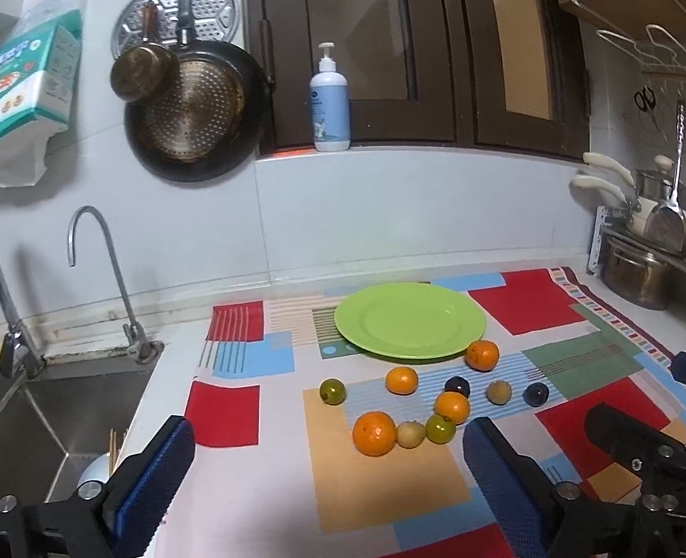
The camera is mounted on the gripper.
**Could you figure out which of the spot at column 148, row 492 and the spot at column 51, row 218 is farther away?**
the spot at column 51, row 218

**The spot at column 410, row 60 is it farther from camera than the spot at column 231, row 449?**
yep

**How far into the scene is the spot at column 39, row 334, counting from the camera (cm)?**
49.2 centimetres

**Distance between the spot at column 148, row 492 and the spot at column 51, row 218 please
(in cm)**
62.7 centimetres

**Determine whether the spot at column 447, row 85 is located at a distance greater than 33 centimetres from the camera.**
yep

